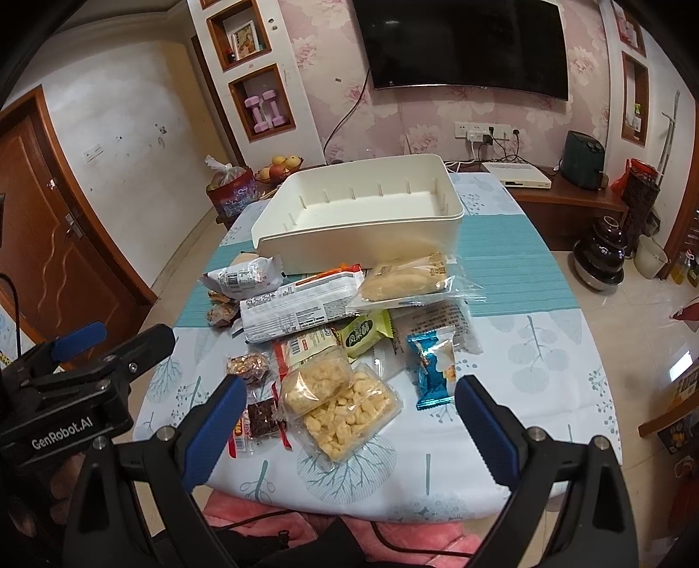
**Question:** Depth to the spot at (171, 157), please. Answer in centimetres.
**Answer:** Looks like 177.9 cm.

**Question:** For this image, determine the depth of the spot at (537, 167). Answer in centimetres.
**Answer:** About 114.4 cm.

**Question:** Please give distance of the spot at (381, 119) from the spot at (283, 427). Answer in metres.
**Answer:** Approximately 1.454 m.

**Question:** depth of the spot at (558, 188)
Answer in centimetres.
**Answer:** About 97.7 cm from the camera.

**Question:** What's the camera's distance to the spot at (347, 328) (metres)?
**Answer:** The depth is 0.311 m.

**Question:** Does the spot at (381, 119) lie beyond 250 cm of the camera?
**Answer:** No.

